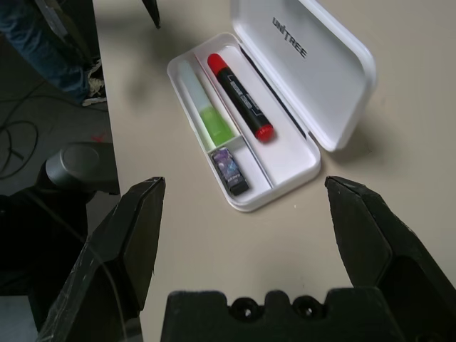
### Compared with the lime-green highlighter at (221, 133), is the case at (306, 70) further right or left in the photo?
right

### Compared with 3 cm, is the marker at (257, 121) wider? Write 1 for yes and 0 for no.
0

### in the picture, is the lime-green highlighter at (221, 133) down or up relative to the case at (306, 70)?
down

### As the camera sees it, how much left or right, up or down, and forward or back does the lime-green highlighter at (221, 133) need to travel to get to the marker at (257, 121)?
3.3 cm right, 1.1 cm up and 0.2 cm back

